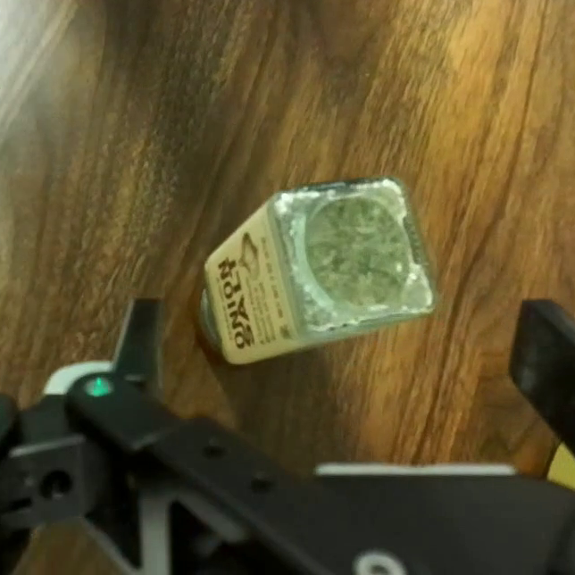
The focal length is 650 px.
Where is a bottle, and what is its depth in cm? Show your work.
Pixel: (317, 274)
Endpoints: (288, 191), (327, 341)
Span in the image = √((327 − 288)² + (341 − 191)²) = 155 px
Physical span ≈ 4.1 cm
Distance = focal length × physical span / span in the image = 650 × 4.1 / 155 = 17.2 cm
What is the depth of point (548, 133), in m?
0.34
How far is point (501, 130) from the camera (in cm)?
33.4
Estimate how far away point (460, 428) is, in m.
0.29
